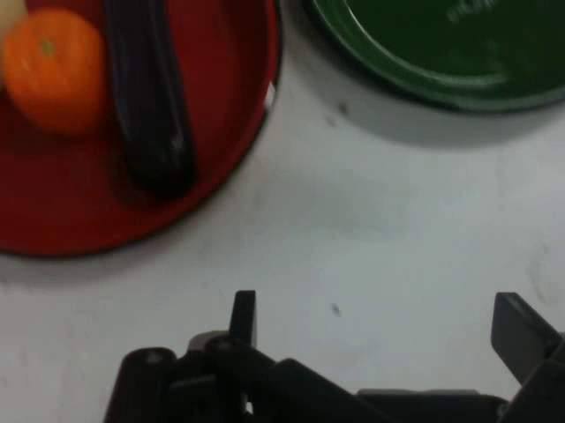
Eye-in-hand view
[request] Compute the depth of the spot at x=222, y=248 in camera coordinates. (in cm)
[reply] It's 31.1 centimetres away.
[request] What's the range from the camera to the spot at x=350, y=152? (in cm)
[reply] It's about 32.0 centimetres away.
[request] depth of the spot at x=519, y=223
(in cm)
[reply] Its depth is about 30.9 centimetres.
[request] Tell me the distance from the viewpoint to the spot at x=127, y=20. (in cm)
[reply] Its depth is about 29.0 centimetres.
[request] For the log: distance between the spot at x=222, y=248 and the spot at x=108, y=282? (in cm)
[reply] ~6.8 centimetres
[request] Estimate how far from the lens the spot at x=25, y=408 is. (in cm)
[reply] That's 29.8 centimetres.
[request] Work out how far the spot at x=108, y=282 is from the camera's viewpoint. (in cm)
[reply] Depth: 31.0 centimetres.
